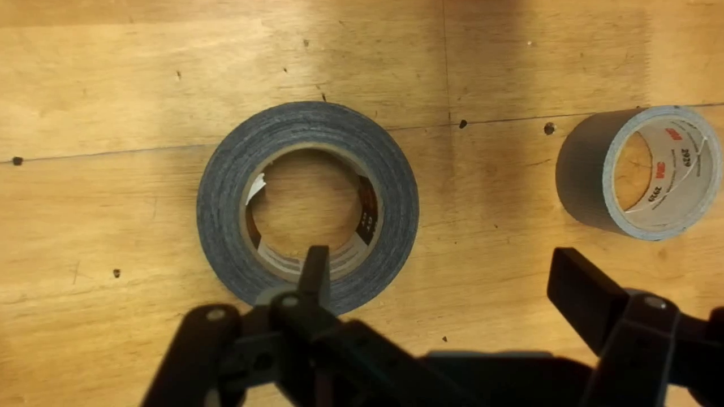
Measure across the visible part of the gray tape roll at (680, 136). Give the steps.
Actual span ≈ 8.9 cm
Edge pixels: (632, 109), (647, 239)
Apparent span = √((647 − 632)² + (239 − 109)²) = 131 px
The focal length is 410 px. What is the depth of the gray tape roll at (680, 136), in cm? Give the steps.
Distance from the camera = focal length × actual span / apparent span = 410 × 8.9 / 131 = 27.9 cm
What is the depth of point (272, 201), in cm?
28.2
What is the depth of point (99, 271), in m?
0.27
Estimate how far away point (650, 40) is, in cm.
32.1
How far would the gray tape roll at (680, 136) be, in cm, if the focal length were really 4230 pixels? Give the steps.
Distance from the camera = focal length × actual span / apparent span = 4230 × 8.9 / 131 = 287.4 cm
